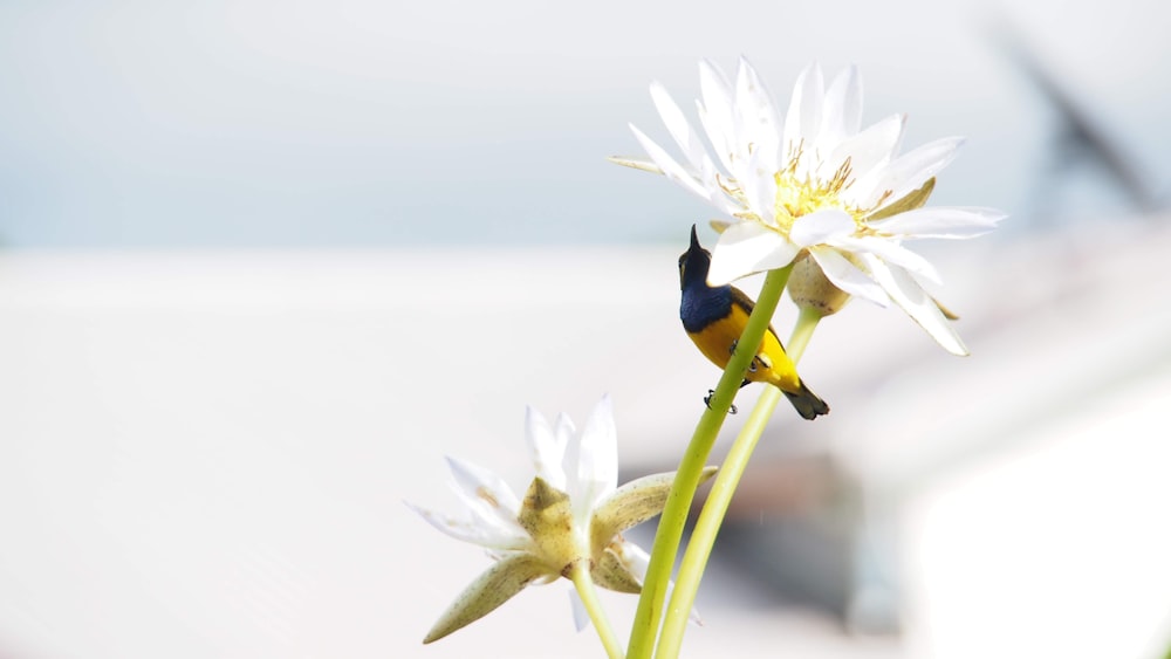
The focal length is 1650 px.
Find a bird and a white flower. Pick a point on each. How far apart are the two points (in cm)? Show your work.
Bird: at (726, 328), depth: about 75.1 cm
White flower: at (814, 189), depth: about 74.4 cm
Gap across the image: about 7.4 cm
Depth gap = 75.1 - 74.4 = 0.7 cm
Total distance = sqrt(gap across the image^2 + depth gap^2) = sqrt(7.4^2 + 0.7^2) = 7.4 cm
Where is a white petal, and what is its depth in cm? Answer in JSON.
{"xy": [942, 222], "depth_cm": 68.5}
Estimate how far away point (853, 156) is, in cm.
74.3
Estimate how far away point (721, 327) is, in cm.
75.1
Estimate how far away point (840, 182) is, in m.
0.74
